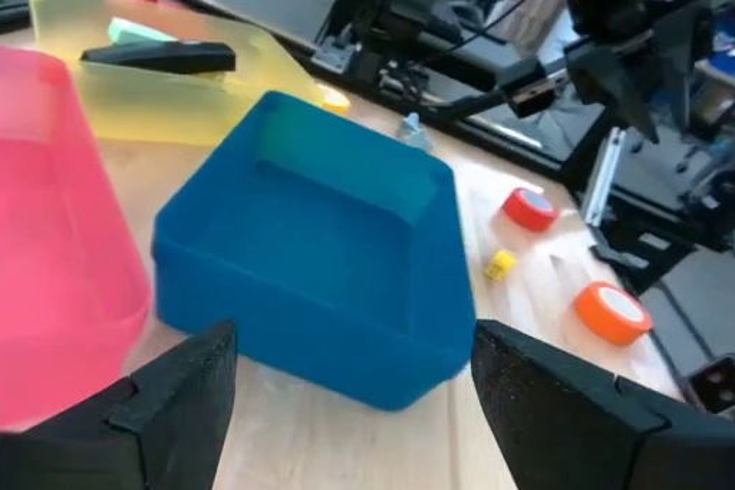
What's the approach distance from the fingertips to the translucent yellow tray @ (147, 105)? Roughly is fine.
12 in
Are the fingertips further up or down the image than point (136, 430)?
up
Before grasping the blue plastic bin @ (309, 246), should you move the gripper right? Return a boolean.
false
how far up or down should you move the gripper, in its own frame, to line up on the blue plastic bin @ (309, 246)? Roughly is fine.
down 3 in
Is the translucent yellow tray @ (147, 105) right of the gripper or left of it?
left
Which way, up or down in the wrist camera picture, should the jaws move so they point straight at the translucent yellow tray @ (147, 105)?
up
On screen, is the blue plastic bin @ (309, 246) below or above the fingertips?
above
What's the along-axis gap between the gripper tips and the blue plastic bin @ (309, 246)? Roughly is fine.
10 in
